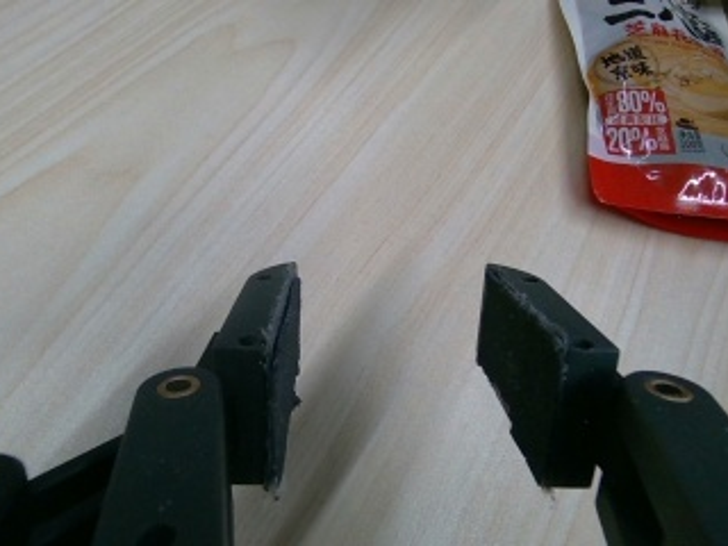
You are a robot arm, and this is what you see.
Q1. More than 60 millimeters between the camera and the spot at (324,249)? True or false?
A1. True

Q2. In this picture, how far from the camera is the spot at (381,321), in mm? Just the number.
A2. 147

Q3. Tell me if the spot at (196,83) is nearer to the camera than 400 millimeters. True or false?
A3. True

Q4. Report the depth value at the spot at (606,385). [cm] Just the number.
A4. 7.3

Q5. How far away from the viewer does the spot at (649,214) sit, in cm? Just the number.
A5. 18.0

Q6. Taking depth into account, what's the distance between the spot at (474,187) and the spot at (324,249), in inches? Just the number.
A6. 2.4

